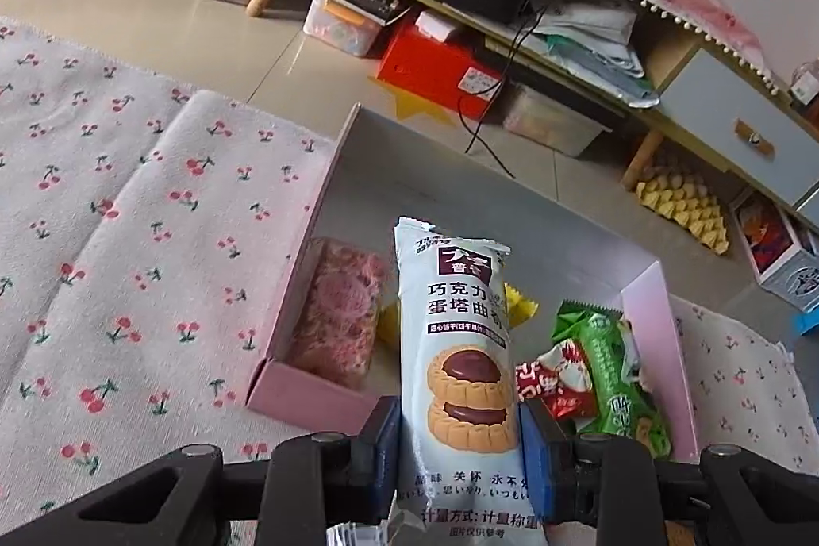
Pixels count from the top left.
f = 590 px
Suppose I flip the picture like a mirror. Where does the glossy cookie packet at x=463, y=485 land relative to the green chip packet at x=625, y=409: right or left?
Right.
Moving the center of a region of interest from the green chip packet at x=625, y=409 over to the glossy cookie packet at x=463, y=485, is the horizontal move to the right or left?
Left.
